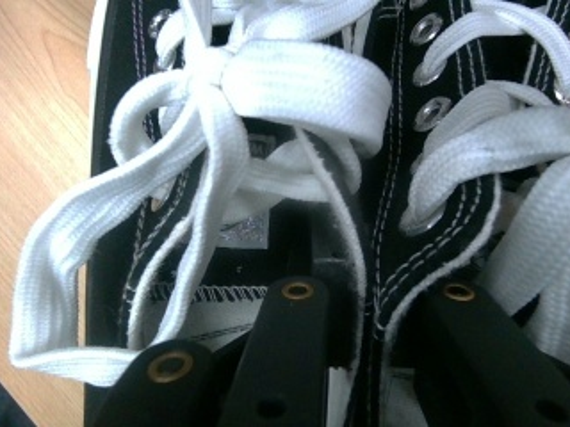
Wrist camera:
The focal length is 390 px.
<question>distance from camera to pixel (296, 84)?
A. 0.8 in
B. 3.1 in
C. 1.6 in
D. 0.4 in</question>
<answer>B</answer>
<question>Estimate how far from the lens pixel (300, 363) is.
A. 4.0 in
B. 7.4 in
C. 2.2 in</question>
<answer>C</answer>
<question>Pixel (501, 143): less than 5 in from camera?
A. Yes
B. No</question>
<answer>A</answer>
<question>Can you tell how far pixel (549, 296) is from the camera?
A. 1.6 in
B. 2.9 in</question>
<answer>B</answer>
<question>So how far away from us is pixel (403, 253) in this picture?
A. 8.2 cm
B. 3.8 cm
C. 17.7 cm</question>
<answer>A</answer>
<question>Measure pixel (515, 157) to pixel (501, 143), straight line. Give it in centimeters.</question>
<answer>0.4 cm</answer>
